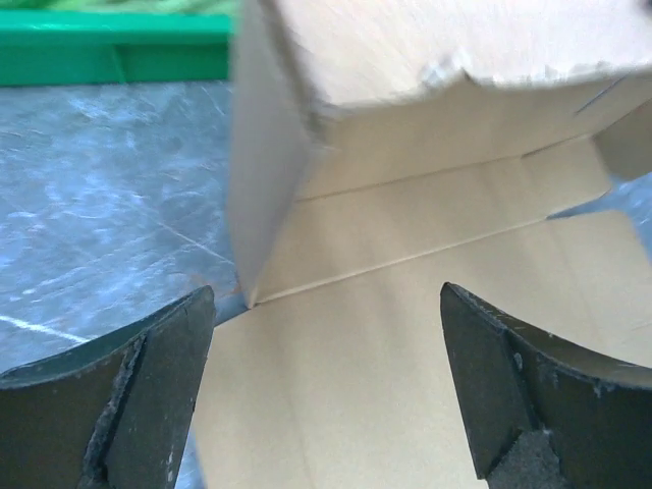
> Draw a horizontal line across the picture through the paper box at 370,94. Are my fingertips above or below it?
below
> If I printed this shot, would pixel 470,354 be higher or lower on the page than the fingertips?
lower
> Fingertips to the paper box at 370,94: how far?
84 millimeters
